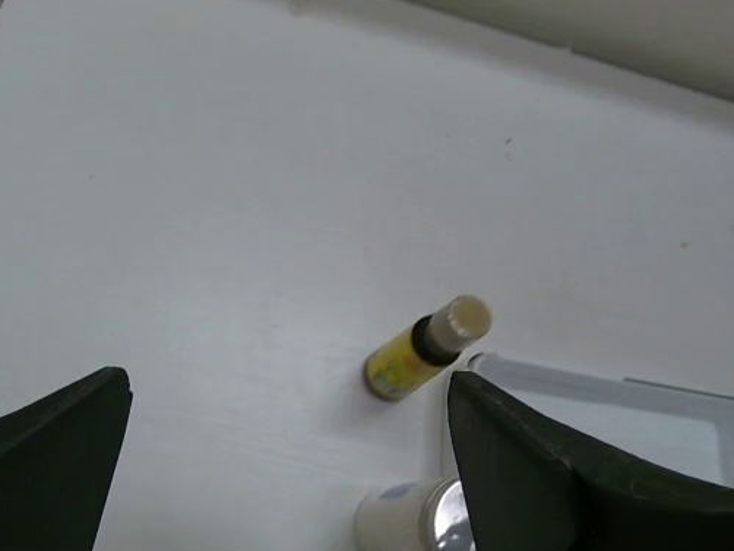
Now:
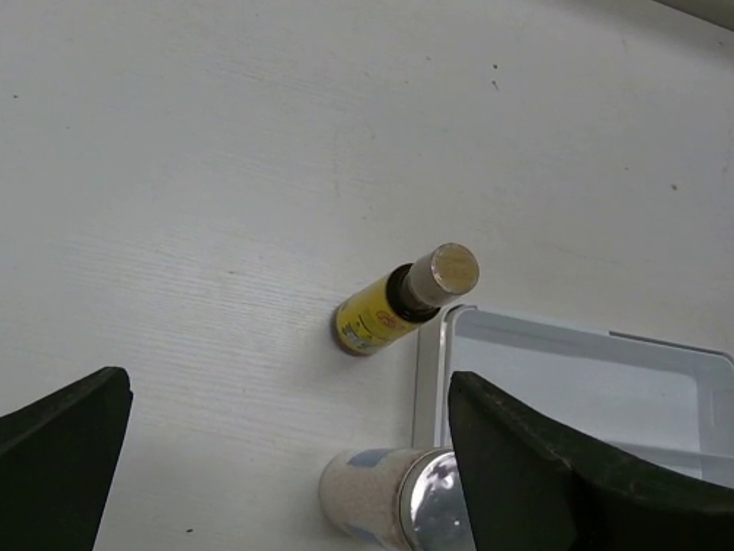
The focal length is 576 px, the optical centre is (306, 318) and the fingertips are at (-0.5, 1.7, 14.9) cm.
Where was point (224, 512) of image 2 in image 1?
[266, 544]
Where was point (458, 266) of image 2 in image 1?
[473, 314]
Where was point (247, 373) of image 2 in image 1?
[288, 416]
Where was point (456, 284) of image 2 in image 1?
[471, 329]
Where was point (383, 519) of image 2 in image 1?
[412, 541]
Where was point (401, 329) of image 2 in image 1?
[426, 373]
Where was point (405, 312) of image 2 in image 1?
[429, 357]
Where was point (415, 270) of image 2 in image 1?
[435, 319]
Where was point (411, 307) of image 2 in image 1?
[434, 352]
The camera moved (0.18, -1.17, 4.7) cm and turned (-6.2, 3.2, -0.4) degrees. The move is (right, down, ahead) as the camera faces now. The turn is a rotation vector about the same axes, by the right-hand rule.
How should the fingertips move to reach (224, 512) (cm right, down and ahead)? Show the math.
In image 1: (266, 544)
Lens distortion: small
Without the rotation = (266, 544) rotated by (6.2, -3.2, 0.4) degrees = (234, 475)
Parallax in y = 475 - 512 = -37 px
Pixels from centre = 475 - 318 = 157 px
Depth = (focal length * move down - pixels from centre * move ahead) / parallax = (576 * (-1.17) - 157 * 4.7) / (-37) = (-673.92 - 737.9) / (-37) = -1411.82 / (-37) = 38.2 cm
Right of the camera = (x - centre x) * depth / focal length = (224 - 306) * 38.2 / 576 = -5.4 cm
Down from the camera = (y - centre y) * depth / focal length = (512 - 318) * 38.2 / 576 = 12.9 cm
Offset = (right, down, depth) - fingertips = (-5.4, 12.9, 38.2) - (-0.5, 1.7, 14.9) = (-4.9, 11.2, 23.3) cm
If I closed now, would that point be between the fingertips? no
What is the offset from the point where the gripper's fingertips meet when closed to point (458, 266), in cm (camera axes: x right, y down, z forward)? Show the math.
In image 1: (473, 314)
Lens distortion: small
Without the rotation = (473, 314) rotated by (6.2, -3.2, 0.4) degrees = (440, 253)
Parallax in x = 440 - 458 = -18 px
Pixels from centre = 440 - 306 = 134 px
Depth = (focal length * move right - pixels from centre * move ahead) / parallax = (576 * 0.18 - 134 * 4.7) / (-18) = (103.68 - 629.8) / (-18) = -526.12 / (-18) = 29.2 cm
Right of the camera = (x - centre x) * depth / focal length = (458 - 306) * 29.2 / 576 = 7.7 cm
Down from the camera = (y - centre y) * depth / focal length = (266 - 318) * 29.2 / 576 = -2.6 cm
Offset = (right, down, depth) - fingertips = (7.7, -2.6, 29.2) - (-0.5, 1.7, 14.9) = (8.2, -4.3, 14.3) cm
If I closed now, would that point be between the fingertips? no
